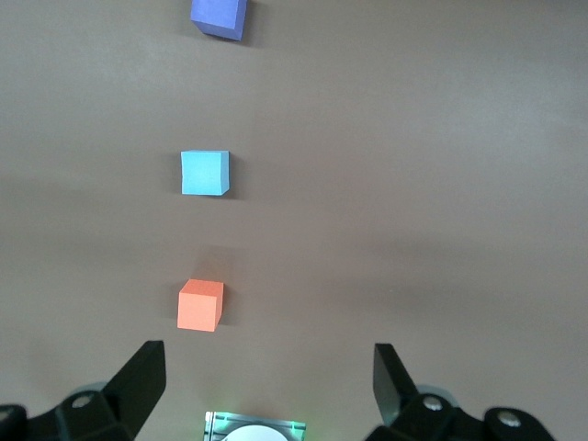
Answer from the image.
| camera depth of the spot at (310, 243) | 60.3cm |
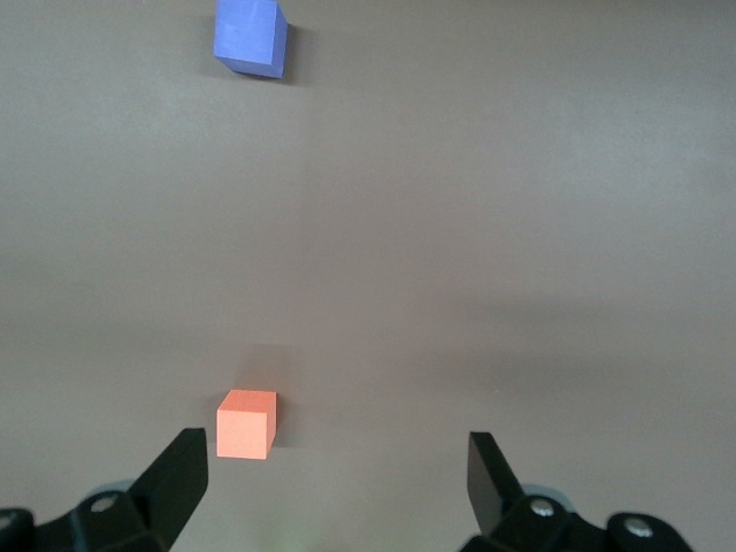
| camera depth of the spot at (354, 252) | 55.3cm |
